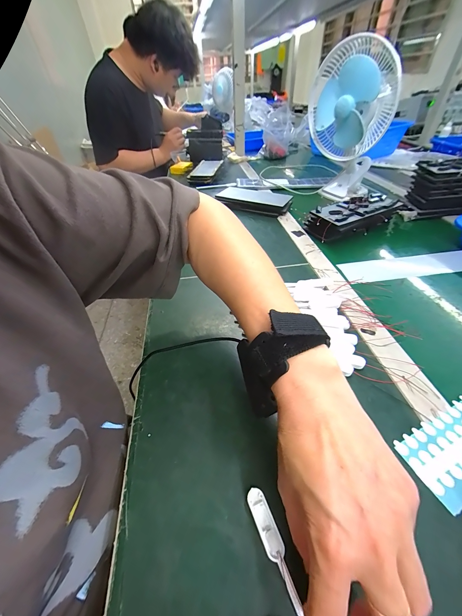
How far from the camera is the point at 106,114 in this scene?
3.088 feet

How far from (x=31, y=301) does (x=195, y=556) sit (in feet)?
0.765

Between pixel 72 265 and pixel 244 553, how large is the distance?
0.878ft

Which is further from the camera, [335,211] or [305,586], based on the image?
[335,211]

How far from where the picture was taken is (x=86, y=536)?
23.4cm

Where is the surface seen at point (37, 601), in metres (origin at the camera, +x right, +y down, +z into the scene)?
(-0.148, 0.224, 0.181)

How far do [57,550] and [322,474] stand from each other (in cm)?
22.8

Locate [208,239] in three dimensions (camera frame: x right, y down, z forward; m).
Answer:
(-0.022, -0.067, 0.232)

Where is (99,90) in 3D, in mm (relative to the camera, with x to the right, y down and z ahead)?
(-501, -827, 892)

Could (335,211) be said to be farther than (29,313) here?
Yes

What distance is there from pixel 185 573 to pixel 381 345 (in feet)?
1.014

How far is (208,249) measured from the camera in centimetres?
23.1

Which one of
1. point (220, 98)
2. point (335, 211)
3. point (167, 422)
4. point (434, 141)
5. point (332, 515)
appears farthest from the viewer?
point (220, 98)

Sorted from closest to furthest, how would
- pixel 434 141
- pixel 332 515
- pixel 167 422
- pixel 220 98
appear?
1. pixel 332 515
2. pixel 167 422
3. pixel 434 141
4. pixel 220 98

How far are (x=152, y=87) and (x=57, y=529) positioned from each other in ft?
4.512

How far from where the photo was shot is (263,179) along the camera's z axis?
77.1 centimetres

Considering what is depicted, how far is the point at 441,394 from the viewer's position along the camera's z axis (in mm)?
266

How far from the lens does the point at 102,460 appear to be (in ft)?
0.849

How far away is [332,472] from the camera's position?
0.141 metres

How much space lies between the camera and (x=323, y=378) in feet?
0.549

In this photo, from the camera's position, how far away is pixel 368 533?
12.5 cm

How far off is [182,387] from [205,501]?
0.113 meters

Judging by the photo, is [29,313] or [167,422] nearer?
[29,313]
